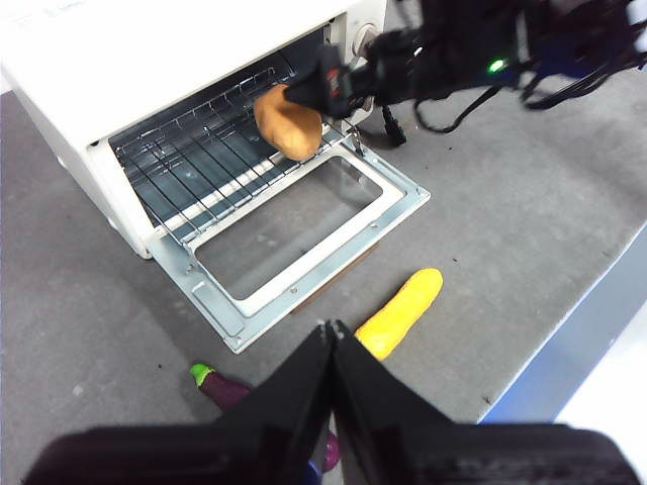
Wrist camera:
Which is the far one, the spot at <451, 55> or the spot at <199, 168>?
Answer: spot at <199, 168>
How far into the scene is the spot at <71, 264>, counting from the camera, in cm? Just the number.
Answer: 54.0
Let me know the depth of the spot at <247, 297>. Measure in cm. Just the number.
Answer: 52.0
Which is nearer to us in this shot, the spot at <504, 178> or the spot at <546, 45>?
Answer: spot at <546, 45>
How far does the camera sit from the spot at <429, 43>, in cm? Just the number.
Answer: 38.7
